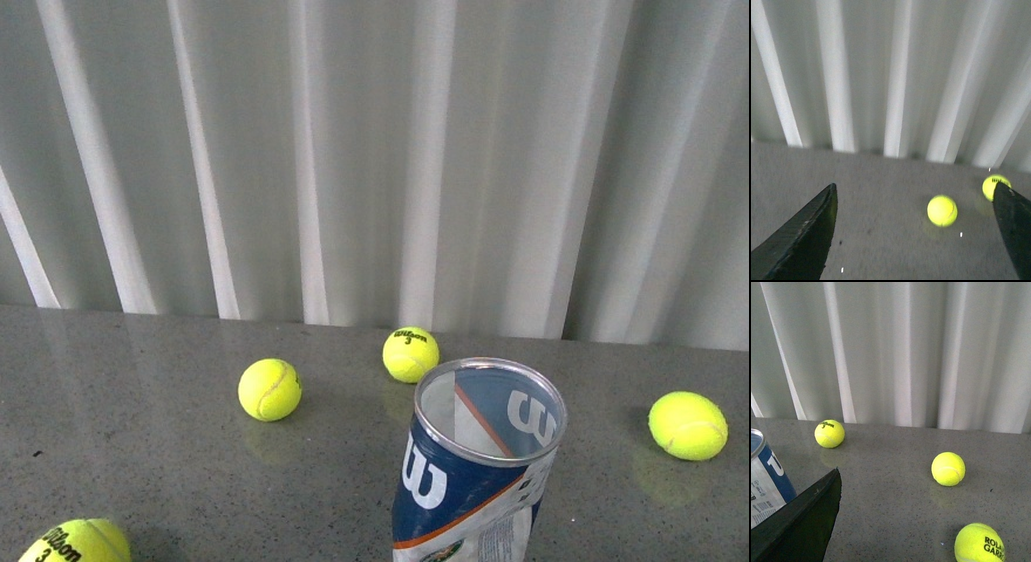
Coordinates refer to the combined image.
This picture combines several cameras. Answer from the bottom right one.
Would the hand remain short of the ball marked Roland Garros at pixel x=980, y=544 following a 200mm forward move along its axis? no
Q: lateral offset of the ball marked Roland Garros at pixel x=980, y=544 from the end effector's fingertips. right by 75mm
